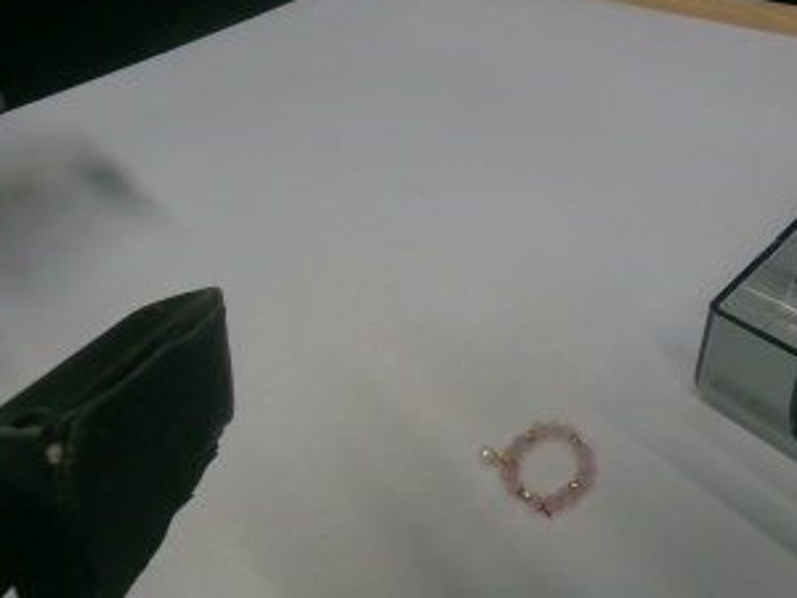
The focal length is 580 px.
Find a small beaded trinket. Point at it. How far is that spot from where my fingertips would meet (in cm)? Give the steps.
Where the fingertips would meet: pixel (496, 312), depth ≈ 11.2 cm
Small beaded trinket: pixel (548, 503), depth ≈ 16.3 cm
Forward = object depth − fingertip depth = 16.3 − 11.2 = 5.1 cm
Right of the fingertips ≈ 1.9 cm
Down from the fingertips ≈ 5.7 cm
Total distance = √(forward² + right² + down²) = √(5.1² + 1.9² + 5.7²) = 7.9 cm
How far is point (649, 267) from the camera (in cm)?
22.5
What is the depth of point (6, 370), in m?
0.230
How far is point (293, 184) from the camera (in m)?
0.300
